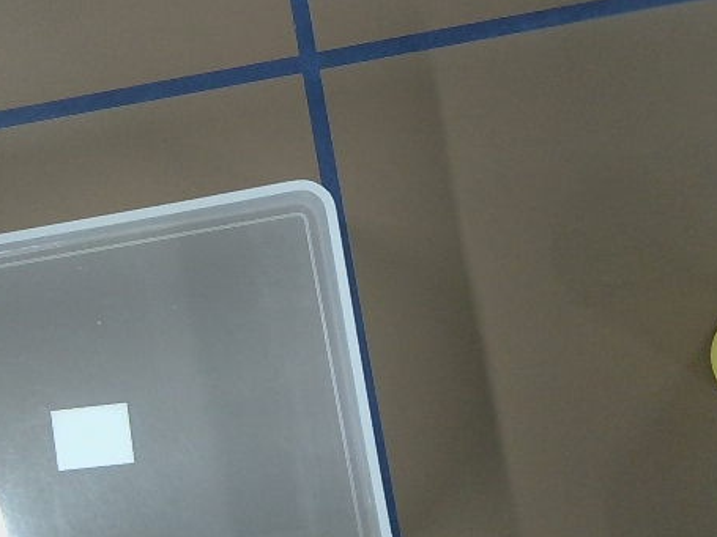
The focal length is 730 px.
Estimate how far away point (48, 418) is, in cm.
42.4
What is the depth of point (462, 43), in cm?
41.3
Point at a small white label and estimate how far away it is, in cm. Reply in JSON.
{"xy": [92, 437], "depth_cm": 42.2}
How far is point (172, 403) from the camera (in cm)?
42.0
